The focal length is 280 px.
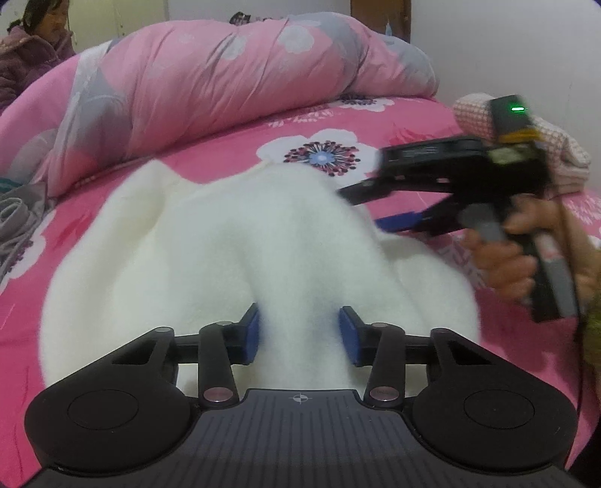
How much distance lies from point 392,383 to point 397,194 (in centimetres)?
32.3

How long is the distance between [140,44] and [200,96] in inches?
7.47

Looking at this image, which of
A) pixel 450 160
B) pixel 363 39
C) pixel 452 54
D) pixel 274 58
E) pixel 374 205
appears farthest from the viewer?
pixel 452 54

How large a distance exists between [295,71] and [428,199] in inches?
15.67

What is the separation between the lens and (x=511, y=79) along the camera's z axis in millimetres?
932

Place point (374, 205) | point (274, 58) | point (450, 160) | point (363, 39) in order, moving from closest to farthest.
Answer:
point (450, 160) < point (374, 205) < point (274, 58) < point (363, 39)

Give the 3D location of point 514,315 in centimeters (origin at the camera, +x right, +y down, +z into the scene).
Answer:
(19.2, 6.3, 19.6)

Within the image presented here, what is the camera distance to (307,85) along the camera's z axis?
22.07 inches

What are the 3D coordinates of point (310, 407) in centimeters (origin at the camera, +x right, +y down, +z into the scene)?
(0.2, 3.7, 5.8)

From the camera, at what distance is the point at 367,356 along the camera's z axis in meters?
0.097

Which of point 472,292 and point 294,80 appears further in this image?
point 294,80

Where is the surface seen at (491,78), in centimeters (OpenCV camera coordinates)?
(101.7, -90.2, 105.0)

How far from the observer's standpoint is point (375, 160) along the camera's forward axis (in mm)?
434

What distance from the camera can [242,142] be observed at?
1.615ft

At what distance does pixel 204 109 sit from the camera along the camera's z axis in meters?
0.465

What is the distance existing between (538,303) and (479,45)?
164.7 cm

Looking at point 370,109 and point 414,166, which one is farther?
point 370,109

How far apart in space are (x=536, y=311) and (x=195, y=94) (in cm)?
56.6

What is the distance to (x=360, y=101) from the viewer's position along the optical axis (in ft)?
2.319

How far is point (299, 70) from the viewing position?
522 mm

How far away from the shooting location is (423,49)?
4.630 feet

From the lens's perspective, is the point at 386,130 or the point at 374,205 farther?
the point at 386,130

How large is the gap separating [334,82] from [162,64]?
0.409 m
